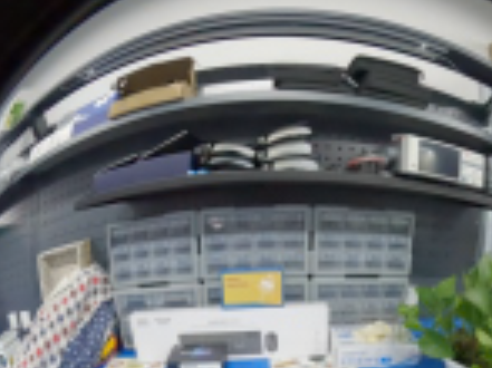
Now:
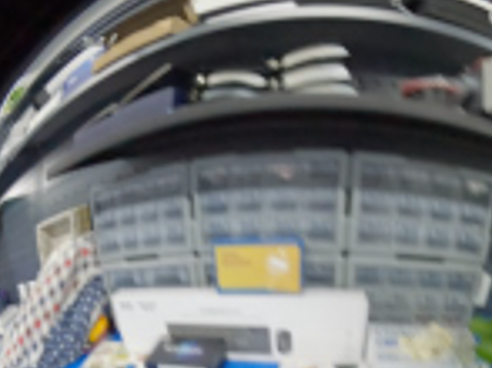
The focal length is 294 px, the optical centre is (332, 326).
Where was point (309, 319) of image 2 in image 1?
[289, 323]
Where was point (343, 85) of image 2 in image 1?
[307, 159]
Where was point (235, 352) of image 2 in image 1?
[234, 354]
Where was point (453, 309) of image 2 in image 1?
[389, 312]
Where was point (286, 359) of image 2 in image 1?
[273, 355]
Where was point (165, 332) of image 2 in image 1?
[177, 342]
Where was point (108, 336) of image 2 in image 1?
[117, 352]
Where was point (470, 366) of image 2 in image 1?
[405, 345]
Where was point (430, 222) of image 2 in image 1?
[367, 250]
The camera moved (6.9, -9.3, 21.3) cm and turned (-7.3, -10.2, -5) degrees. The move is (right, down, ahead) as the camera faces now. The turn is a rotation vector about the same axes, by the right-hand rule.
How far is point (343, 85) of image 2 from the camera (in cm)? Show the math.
In image 1: (307, 159)
Lens distortion: too large to triangulate
Estimated depth ~ 33.1 cm
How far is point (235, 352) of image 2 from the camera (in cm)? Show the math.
In image 1: (234, 354)
Lens distortion: small
Corrected for the turn = (234, 354) rotated by (7.3, 10.2, 5) degrees = (289, 310)
Disparity in x = 289 - 235 = 54 px
Pixels from centre = 289 - 332 = -43 px
Depth = (focal length * move right - pixels from centre * move ahead) / disparity = (294 * 6.9 - (-43) * 21.3) / 54 = (2028.6 - (-915.9)) / 54 = 2944.5 / 54 = 54.5 cm
